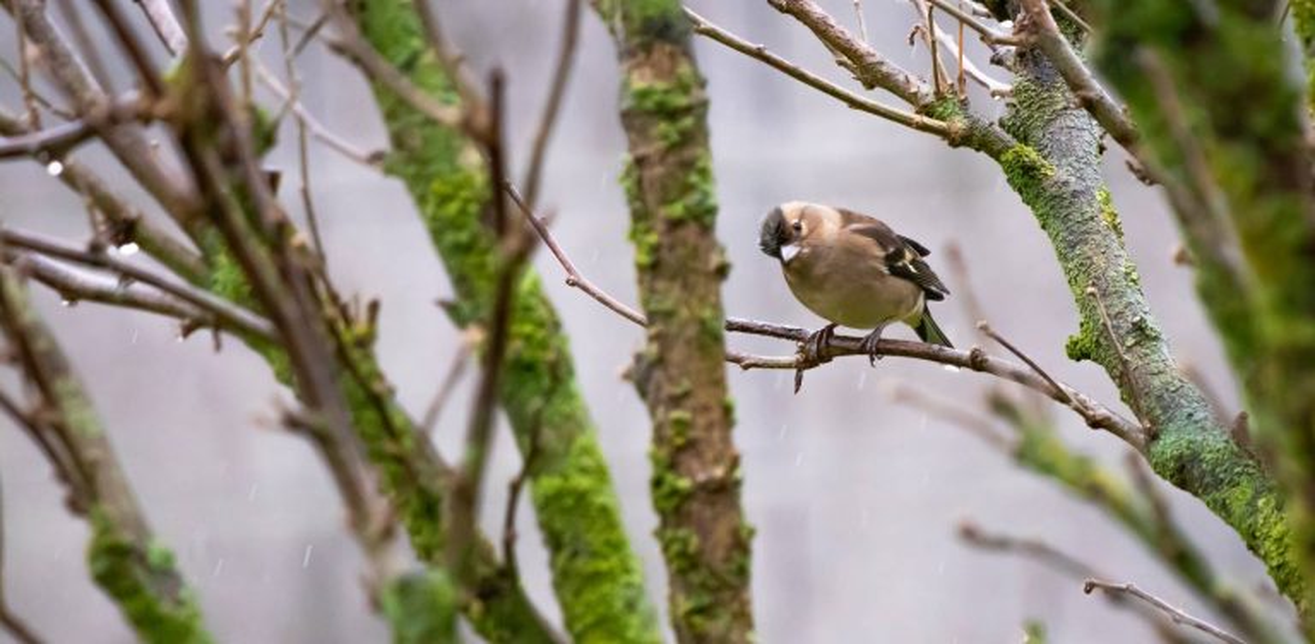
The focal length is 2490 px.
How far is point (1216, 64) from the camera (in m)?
1.066
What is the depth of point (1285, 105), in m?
1.065
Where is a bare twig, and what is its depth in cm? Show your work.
Location: (493, 362)
Opposite edges: (463, 583), (499, 74)
Apparent size = sqrt((499 - 463)^2 + (583 - 74)^2) = 510 px
True size: about 23.1 cm
Depth = focal length * true size / apparent size = 2490 * 23.1 / 510 = 112.8 cm
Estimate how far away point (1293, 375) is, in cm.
105.9
